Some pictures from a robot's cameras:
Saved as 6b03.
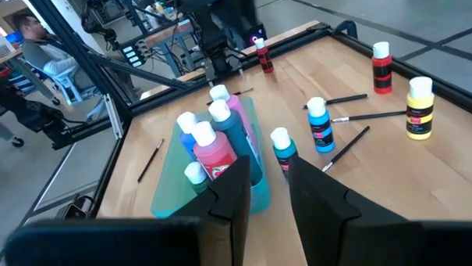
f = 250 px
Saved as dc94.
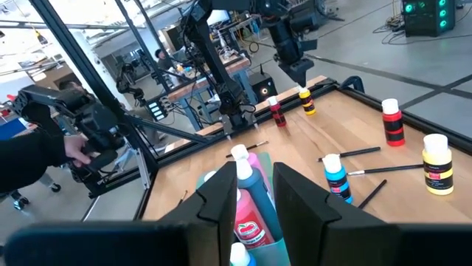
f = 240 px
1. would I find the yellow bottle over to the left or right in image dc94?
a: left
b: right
b
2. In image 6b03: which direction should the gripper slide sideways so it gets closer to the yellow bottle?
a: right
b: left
a
